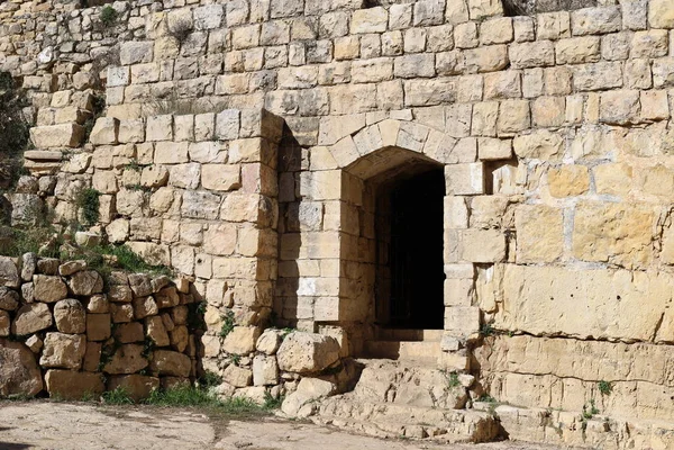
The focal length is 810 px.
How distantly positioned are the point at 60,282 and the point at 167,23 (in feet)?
12.5

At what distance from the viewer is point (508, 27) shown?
335 inches

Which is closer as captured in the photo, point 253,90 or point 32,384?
point 32,384

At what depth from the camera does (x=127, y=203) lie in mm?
9438

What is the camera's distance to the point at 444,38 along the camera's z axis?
8750 mm

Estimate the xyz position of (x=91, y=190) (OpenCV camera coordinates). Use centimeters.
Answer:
(-293, -41, 964)

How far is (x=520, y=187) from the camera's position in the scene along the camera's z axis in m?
8.27

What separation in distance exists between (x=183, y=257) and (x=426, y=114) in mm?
3143

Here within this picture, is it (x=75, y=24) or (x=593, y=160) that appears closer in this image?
(x=593, y=160)

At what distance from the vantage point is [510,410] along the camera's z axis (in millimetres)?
7789

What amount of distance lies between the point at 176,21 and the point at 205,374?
14.2ft

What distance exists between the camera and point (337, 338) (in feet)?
28.6

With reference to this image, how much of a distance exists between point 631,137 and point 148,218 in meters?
5.33

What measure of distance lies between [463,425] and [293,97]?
4135 mm

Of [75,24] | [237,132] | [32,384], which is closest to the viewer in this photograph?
[32,384]

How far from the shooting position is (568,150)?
8148 millimetres

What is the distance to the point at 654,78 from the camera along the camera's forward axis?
26.1ft

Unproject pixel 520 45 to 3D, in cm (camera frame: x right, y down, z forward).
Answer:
(193, -188, 845)

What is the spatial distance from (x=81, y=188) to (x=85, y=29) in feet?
9.05

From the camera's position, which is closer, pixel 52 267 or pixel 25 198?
pixel 52 267

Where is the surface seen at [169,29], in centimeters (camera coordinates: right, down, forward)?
(-208, -242, 999)

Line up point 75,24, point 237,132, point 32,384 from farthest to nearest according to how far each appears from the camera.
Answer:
point 75,24, point 237,132, point 32,384

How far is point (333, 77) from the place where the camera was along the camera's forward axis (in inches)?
360
